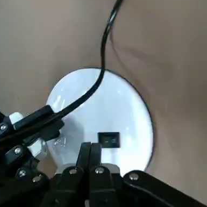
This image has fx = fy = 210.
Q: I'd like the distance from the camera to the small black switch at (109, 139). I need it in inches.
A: ~8.3 in
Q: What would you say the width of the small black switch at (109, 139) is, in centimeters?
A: ~1.6 cm
